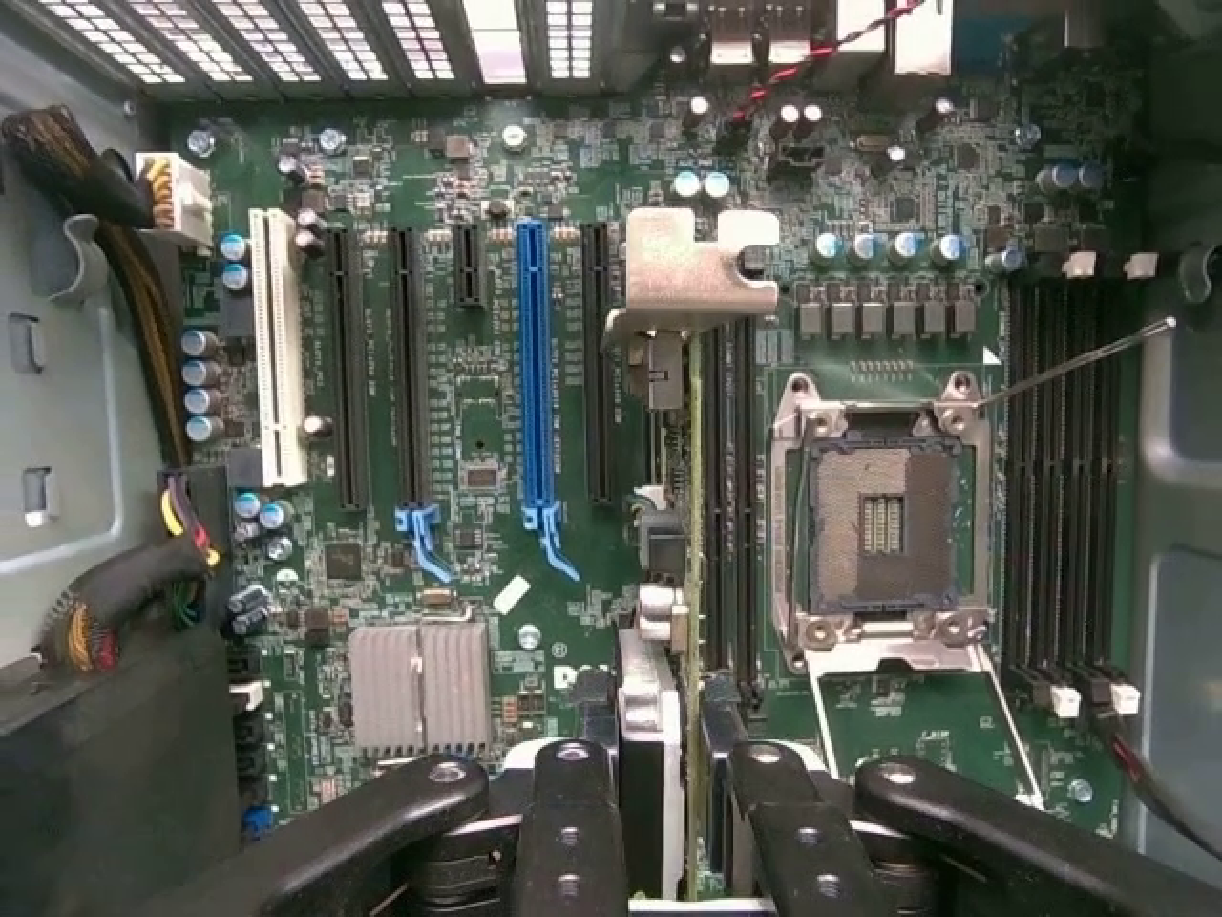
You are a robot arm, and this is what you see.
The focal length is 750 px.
> Give me the signed offset of the empty cpu socket from the camera along each of the axes x right, y down, z forward, in meters.
(0.095, 0.013, 0.255)
